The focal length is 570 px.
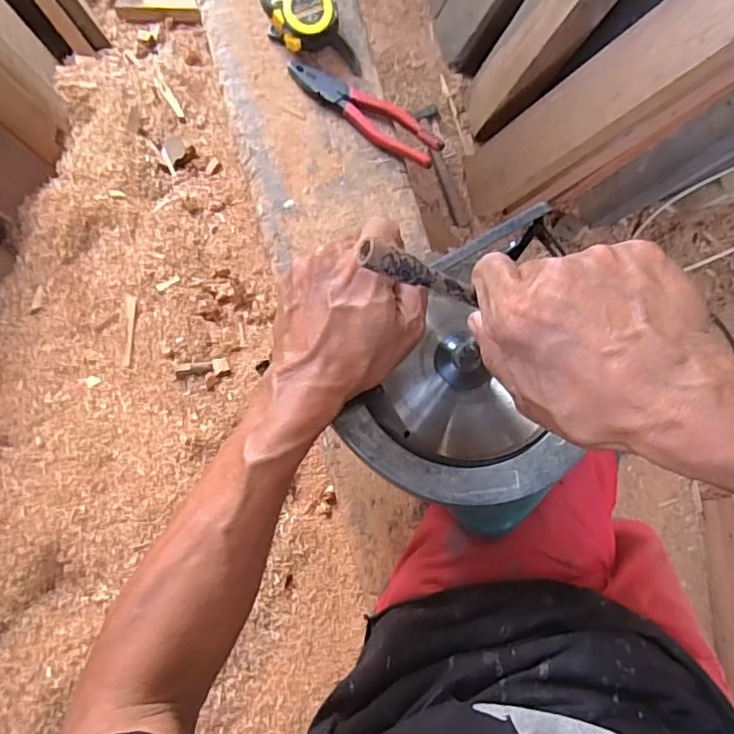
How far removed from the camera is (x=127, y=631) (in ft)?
1.033

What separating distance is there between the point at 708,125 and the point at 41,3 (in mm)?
1211

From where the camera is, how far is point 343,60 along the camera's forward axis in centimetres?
69.3

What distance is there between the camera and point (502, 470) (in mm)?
402

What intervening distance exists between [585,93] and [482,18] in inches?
11.80

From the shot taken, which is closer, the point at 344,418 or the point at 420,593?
the point at 344,418

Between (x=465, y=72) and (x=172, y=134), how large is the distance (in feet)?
2.172

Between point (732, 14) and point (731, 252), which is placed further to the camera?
point (731, 252)

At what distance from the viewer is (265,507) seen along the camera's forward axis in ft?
1.146

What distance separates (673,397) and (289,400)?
21.3 centimetres

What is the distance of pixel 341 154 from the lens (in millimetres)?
672

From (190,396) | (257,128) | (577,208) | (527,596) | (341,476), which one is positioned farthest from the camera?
(577,208)

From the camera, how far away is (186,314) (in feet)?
2.885

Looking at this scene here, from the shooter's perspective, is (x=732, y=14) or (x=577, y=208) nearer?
(x=732, y=14)

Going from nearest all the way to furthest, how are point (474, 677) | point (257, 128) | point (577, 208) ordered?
point (474, 677)
point (257, 128)
point (577, 208)

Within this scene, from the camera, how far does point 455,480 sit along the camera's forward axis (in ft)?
1.315

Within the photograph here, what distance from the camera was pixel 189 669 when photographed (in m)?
0.328

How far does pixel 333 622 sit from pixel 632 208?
1.065m

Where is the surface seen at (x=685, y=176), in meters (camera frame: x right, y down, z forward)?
(0.653, -0.385, 1.193)

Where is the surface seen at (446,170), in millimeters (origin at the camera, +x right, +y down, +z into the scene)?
(177, -430, 1311)

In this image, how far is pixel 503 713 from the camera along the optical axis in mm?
339

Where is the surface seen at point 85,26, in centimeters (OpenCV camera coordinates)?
(-52.0, -62.3, 113.5)

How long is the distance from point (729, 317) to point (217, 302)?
45.03 inches
